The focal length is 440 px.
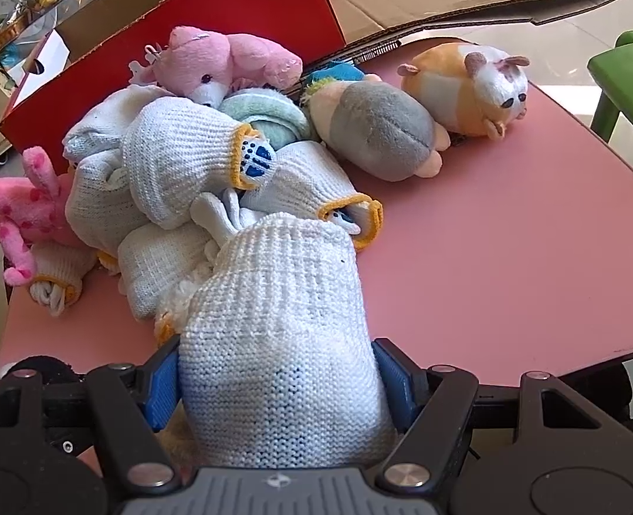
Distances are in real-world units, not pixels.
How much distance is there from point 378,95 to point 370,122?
0.063 feet

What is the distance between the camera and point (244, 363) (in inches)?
4.07

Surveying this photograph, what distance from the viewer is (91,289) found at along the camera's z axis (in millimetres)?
364

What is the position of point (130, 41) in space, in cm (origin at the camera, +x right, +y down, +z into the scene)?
(-14.5, -17.2, 29.4)

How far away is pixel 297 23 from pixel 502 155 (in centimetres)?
19.7

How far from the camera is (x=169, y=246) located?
27.3 cm

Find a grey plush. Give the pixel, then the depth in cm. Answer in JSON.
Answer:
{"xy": [380, 130], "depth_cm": 25.3}

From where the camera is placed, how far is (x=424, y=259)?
0.264 meters

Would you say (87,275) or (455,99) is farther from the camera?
(87,275)

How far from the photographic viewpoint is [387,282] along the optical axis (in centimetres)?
26.3

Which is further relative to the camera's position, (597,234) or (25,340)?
(25,340)

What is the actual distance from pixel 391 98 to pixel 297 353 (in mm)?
198

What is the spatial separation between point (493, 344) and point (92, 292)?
33.1 centimetres

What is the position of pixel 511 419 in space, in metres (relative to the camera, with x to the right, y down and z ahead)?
(0.044, 0.036, 0.085)

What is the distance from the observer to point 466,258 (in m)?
0.254

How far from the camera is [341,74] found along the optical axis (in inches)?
13.87

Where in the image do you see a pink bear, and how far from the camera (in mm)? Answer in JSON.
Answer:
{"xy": [204, 65], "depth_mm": 261}

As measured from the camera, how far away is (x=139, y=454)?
60mm

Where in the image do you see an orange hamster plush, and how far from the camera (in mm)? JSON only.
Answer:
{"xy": [468, 83], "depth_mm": 264}
